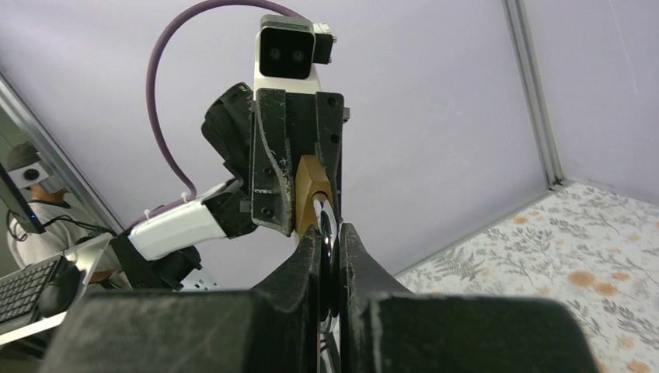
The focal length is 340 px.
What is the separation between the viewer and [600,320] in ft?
1.695

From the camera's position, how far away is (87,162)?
0.696 m

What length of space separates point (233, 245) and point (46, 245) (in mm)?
418

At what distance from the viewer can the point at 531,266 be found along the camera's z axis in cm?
66.5

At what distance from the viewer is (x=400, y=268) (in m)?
0.915

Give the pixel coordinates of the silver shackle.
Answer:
(329, 226)

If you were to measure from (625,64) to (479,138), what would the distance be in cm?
30.9

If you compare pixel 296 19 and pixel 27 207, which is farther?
pixel 27 207

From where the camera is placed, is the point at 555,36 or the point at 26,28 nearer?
the point at 26,28

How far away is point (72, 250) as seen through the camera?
722 millimetres

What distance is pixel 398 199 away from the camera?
85.8cm

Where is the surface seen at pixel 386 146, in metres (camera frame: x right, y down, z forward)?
(0.130, -0.106, 0.811)

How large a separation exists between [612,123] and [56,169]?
1140mm

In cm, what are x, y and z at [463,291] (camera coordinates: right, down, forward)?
(26.8, 20.8, 68.6)

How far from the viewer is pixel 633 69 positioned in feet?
1.962

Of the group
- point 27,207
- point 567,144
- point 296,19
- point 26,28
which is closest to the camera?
point 296,19

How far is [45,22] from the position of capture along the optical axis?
61.4 centimetres

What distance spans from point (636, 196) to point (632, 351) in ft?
1.308
